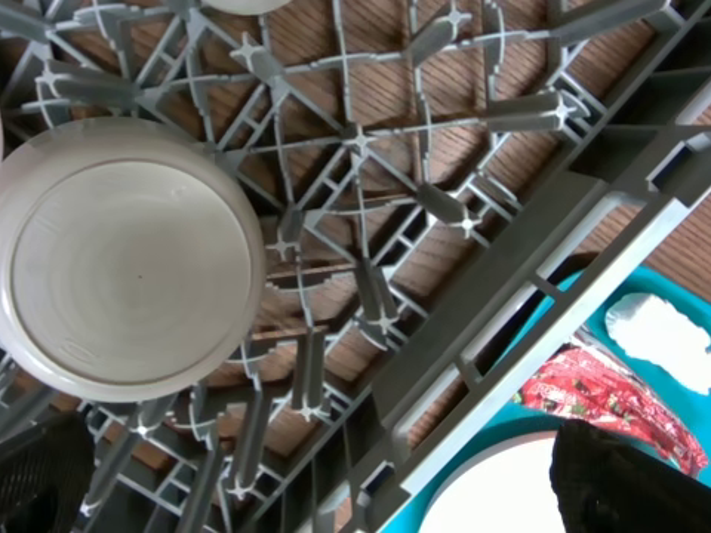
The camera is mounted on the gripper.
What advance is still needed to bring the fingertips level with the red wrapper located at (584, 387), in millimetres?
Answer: 163
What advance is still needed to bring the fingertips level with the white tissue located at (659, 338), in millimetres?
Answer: 155
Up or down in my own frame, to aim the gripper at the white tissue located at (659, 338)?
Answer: down
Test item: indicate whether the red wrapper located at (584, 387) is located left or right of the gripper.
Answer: right
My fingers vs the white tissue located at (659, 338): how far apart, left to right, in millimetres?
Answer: 191 right
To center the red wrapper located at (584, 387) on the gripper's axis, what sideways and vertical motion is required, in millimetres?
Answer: 161 right / 124 down
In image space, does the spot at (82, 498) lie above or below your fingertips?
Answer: below
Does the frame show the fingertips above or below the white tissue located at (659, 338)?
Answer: below
